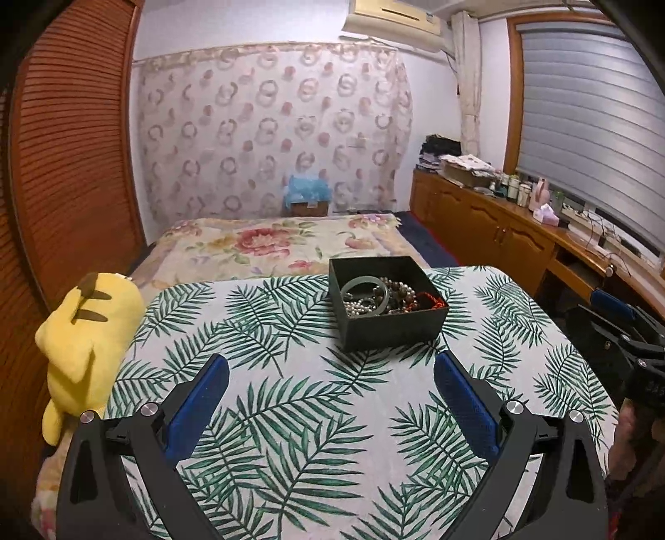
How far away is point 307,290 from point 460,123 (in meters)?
2.503

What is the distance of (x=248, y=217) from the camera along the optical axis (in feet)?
6.781

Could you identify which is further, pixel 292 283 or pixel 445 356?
pixel 292 283

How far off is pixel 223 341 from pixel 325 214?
5.827 feet

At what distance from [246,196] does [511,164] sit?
7.165 ft

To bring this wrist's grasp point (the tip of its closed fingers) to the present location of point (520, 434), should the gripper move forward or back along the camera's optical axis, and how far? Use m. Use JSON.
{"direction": "back", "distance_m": 0.082}

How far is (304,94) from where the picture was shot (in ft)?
5.307

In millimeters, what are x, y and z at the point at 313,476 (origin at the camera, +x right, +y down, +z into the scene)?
(-16, 167, 173)

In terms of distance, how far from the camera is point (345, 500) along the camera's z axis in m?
0.154

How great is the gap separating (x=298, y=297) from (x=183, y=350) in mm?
185

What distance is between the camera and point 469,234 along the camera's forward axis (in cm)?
157.7

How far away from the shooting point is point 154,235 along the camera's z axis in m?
1.894

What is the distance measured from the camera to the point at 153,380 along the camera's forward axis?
0.233 meters

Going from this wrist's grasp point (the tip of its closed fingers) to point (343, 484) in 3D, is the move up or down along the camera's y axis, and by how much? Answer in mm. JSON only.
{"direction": "down", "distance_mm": 137}

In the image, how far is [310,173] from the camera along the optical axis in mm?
2012

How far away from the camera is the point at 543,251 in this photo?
3.260 ft

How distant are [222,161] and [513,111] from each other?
2354mm

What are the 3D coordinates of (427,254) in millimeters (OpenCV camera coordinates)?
(456, -137, 1153)

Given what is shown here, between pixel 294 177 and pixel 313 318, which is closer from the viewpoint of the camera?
pixel 313 318

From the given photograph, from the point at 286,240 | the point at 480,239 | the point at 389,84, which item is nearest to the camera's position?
the point at 286,240

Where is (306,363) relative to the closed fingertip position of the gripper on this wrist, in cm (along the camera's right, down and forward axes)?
(-3.0, 5.7, 15.1)

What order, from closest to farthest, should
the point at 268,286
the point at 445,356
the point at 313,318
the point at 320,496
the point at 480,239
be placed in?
the point at 445,356 → the point at 320,496 → the point at 313,318 → the point at 268,286 → the point at 480,239

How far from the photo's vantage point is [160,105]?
4.327 ft

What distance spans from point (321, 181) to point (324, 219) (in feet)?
2.532

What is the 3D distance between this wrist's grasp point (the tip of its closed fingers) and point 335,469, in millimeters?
137

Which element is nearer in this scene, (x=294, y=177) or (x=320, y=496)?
(x=320, y=496)

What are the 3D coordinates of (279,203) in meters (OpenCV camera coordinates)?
(-0.446, -0.679, 2.079)
